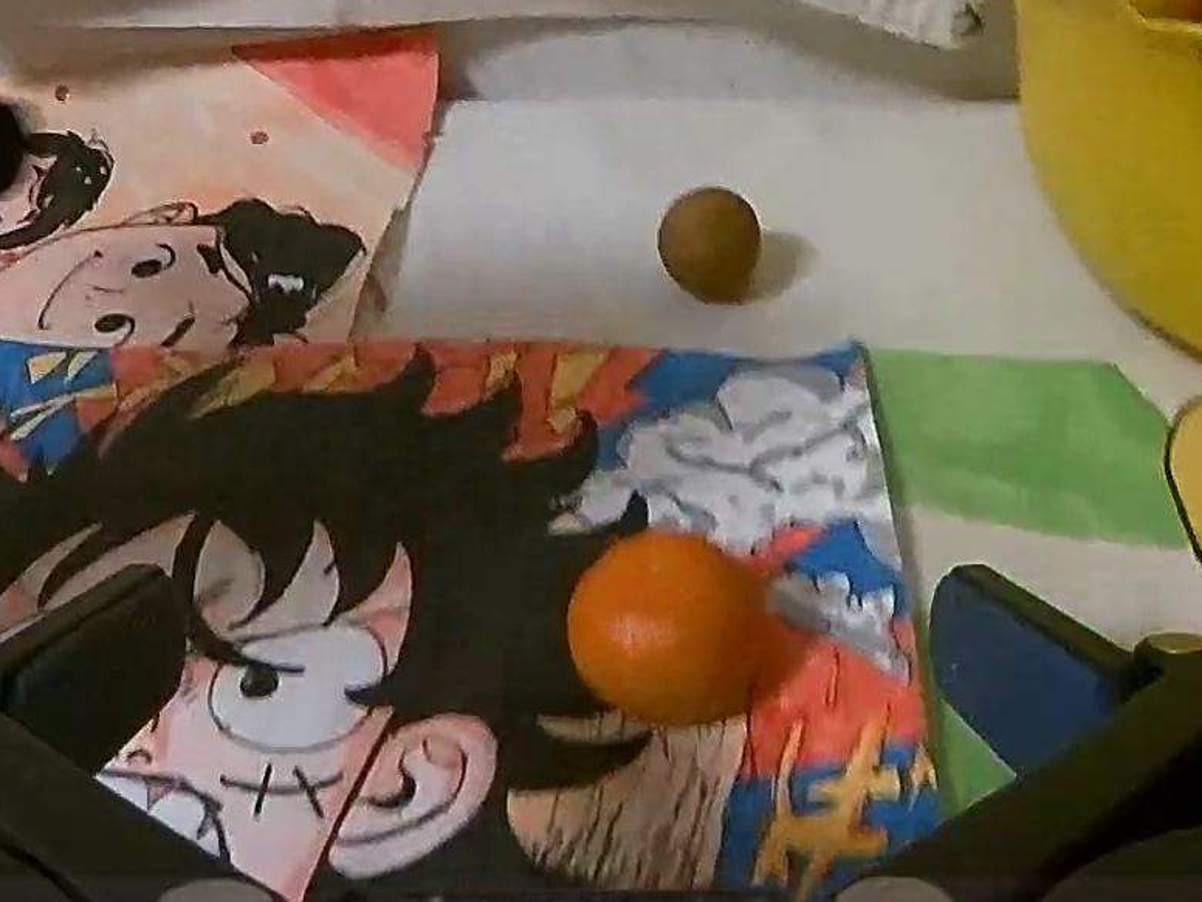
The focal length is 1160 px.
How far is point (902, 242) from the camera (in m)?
0.319
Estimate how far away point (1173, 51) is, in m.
0.204
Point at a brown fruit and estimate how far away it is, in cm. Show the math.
Pixel: (711, 231)
Edges: (700, 297), (718, 187)
Size in the image = √((718 - 700)² + (297 - 187)²) = 111 px
Real size ≈ 2.9 cm
Depth = focal length · real size / size in the image = 1160 · 2.9 / 111 = 30.3 cm
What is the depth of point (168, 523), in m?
0.238
